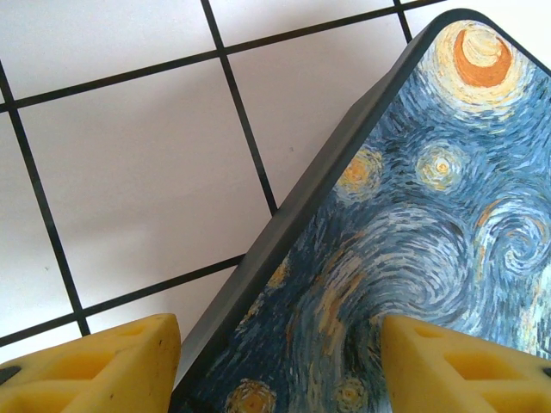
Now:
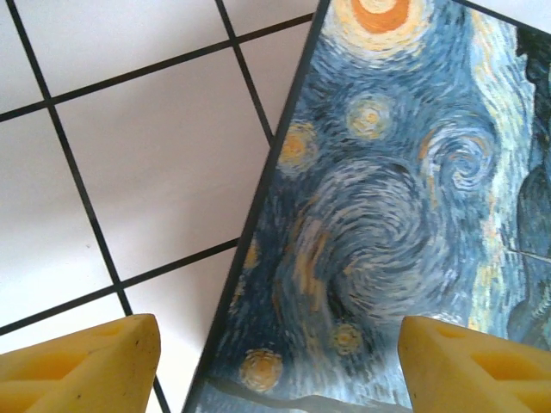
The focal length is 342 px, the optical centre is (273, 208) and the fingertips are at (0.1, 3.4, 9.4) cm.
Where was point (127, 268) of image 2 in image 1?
[92, 294]
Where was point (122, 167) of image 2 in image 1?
[92, 179]
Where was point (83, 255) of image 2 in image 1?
[38, 279]
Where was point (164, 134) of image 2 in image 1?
[143, 145]
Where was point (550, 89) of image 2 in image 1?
out of view
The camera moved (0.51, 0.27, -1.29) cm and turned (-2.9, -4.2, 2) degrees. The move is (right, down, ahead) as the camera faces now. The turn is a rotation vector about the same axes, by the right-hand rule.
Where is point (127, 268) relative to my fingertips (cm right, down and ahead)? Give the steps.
Same point in image 1: (92, 294)
Lens distortion: small
Corrected for the turn = (92, 294) rotated by (2.9, 4.2, -2) degrees = (127, 279)
Disparity in y = 279 - 268 = 11 px
Pixels from centre = 279 - 208 = 71 px
Depth = (focal length * move down - pixels from centre * move ahead) / disparity = (342 * 0.27 - 71 * (-1.29)) / 11 = (92.34 - (-91.59)) / 11 = 183.93 / 11 = 16.7 cm
Right of the camera = (x - centre x) * depth / focal length = (127 - 273) * 16.7 / 342 = -7.1 cm
Down from the camera = (y - centre y) * depth / focal length = (268 - 208) * 16.7 / 342 = 2.9 cm
Offset = (right, down, depth) - fingertips = (-7.1, 2.9, 16.7) - (0.1, 3.4, 9.4) = (-7.2, -0.5, 7.3) cm
If I closed now, would that point be between the fingertips? no
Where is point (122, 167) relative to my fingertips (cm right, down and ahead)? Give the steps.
Same point in image 1: (92, 179)
Lens distortion: small
Corrected for the turn = (92, 179) rotated by (2.9, 4.2, -2) degrees = (121, 169)
Disparity in y = 169 - 167 = 2 px, too small to triangulate
Depth: about 17.2 cm
Right of the camera = (x - centre x) * depth / focal length = (122 - 273) * 17.2 / 342 = -7.6 cm
Down from the camera = (y - centre y) * depth / focal length = (167 - 208) * 17.2 / 342 = -2.1 cm
Offset = (right, down, depth) - fingertips = (-7.6, -2.1, 17.2) - (0.1, 3.4, 9.4) = (-7.7, -5.5, 7.8) cm
If I closed now, would that point be between the fingertips? no
